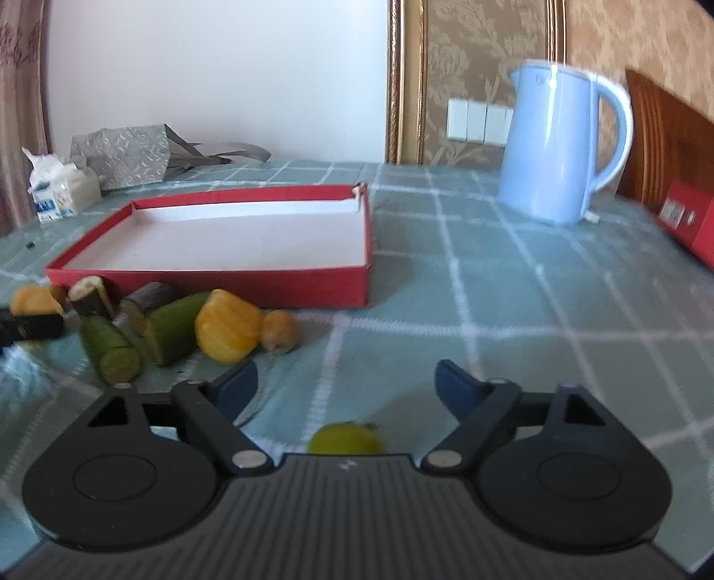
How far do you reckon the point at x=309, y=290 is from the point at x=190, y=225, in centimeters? ~23.2 centimeters
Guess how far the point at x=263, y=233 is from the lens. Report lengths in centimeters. ~35.1 centimeters
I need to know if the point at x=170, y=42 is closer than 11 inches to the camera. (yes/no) no
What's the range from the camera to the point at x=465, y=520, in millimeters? ~39 millimeters
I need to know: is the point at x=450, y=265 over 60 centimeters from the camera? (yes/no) no
